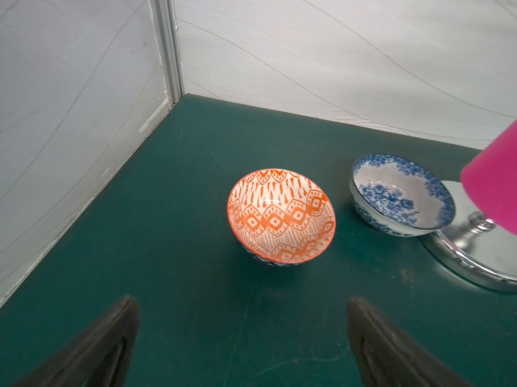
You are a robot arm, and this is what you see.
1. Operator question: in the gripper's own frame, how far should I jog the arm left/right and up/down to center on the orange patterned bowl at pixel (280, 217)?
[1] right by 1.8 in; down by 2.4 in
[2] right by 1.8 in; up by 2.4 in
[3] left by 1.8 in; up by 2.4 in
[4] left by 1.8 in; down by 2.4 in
1
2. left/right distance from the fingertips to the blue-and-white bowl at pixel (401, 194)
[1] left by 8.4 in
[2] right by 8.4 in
2
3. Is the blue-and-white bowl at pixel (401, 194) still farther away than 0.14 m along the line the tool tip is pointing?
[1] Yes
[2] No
1
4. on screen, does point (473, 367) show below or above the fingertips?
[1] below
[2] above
1
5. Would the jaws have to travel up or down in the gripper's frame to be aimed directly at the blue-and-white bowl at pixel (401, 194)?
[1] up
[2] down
2
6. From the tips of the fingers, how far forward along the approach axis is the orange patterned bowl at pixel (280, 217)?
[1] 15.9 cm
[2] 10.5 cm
1
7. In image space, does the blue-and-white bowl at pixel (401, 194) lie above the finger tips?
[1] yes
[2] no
1
